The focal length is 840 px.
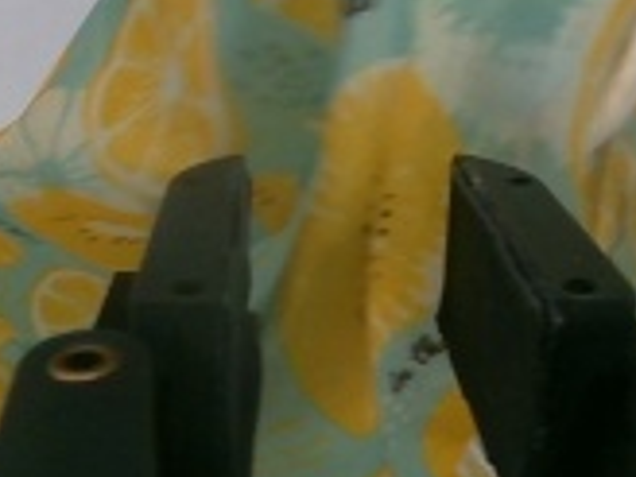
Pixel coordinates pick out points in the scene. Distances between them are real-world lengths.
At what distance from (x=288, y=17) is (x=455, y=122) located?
0.025 metres

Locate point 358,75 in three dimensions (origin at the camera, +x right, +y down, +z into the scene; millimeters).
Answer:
(5, -19, 99)

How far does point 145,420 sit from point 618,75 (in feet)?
0.244

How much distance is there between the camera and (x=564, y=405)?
0.247 feet

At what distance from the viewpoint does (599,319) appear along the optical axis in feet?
0.242

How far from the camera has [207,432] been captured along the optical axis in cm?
7.3

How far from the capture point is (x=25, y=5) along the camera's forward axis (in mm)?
369

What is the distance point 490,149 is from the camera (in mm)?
105

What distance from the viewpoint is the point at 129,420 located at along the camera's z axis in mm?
62

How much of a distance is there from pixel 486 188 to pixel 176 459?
0.143ft

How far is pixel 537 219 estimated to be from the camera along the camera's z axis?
8.8 cm

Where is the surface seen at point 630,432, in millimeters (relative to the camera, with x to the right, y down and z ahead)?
(26, 16, 73)

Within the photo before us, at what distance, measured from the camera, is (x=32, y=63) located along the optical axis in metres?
0.359

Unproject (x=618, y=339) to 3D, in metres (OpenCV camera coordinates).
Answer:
(0.026, 0.008, 0.074)

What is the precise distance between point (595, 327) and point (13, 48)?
1.112ft

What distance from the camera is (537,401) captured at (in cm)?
7.6
